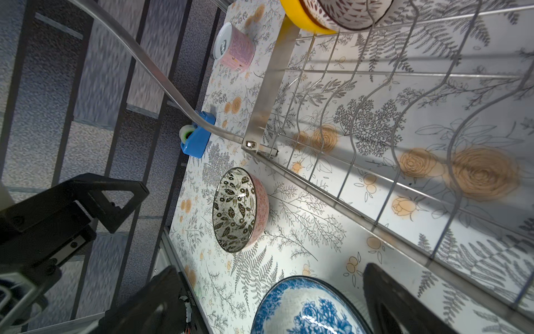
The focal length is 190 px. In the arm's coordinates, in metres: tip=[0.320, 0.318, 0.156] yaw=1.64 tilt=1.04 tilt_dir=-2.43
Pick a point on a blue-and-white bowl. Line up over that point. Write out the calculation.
Blue-and-white bowl: at (309, 307)
Spot straight below the gripper: (370, 253)
Gap right in the image ≈ -0.054 m
Gap up in the image ≈ -0.049 m
Image right, in the arm's axes = (cos(yaw), sin(yaw)) = (cos(1.64), sin(1.64)) = (-0.069, 0.998)
Image up, in the arm's axes = (-sin(yaw), cos(yaw)) = (-0.998, -0.069)
Move = gap right × image right + gap up × image up = -0.054 × (-0.069, 0.998) + (-0.049) × (-0.998, -0.069) = (0.053, -0.051) m
Target = tip + move = (0.320, 0.318) + (0.053, -0.051) = (0.373, 0.267) m
Distance to move = √(0.053² + (-0.051)²) = 0.074 m
Lined up already (within 0.02 m)? 0.074 ≥ 0.02, so no
